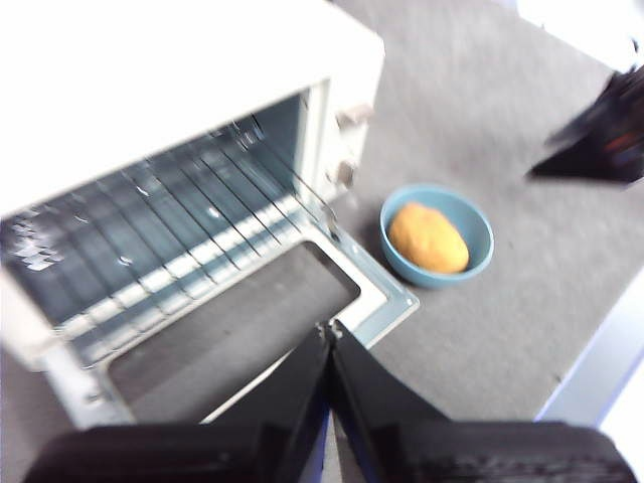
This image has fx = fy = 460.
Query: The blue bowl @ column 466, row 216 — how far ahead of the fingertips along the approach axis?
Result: 39 cm.
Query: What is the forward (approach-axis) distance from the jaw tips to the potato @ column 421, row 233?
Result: 36 cm.
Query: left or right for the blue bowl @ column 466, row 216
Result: Right.
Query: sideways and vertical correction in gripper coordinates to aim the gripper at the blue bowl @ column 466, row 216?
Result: Right by 15 cm / down by 8 cm.
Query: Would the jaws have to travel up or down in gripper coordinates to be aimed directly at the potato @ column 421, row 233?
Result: Down.
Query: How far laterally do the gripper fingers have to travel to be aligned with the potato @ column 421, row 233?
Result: Right by 10 cm.
